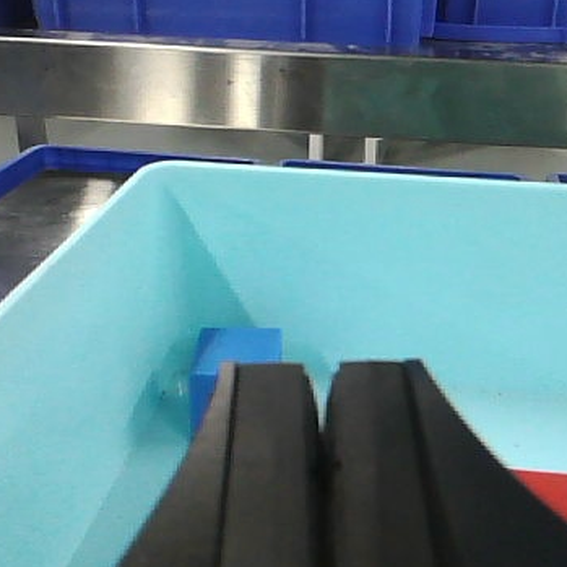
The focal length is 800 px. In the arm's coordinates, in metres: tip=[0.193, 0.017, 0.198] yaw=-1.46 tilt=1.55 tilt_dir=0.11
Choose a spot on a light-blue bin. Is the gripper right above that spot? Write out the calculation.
Light-blue bin: pixel (44, 372)
Where the gripper would land: (320, 397)
Error right in the picture: about -0.088 m
Error up in the picture: about 0.117 m
Picture right, in the arm's axes = (cos(yaw), sin(yaw)) = (cos(-1.46), sin(-1.46)) = (0.111, -0.994)
Picture up, in the arm's axes = (-sin(yaw), cos(yaw)) = (0.994, 0.111)
Move = error right * picture right + error up * picture up = -0.088 * (0.111, -0.994) + 0.117 * (0.994, 0.111) = (0.107, 0.100) m
Target = tip + move = (0.193, 0.017) + (0.107, 0.100) = (0.300, 0.117) m
Length of the move = sqrt(0.107^2 + 0.100^2) = 0.146 m
Lined up (within 0.02 m)? 0.146 >= 0.02, so no
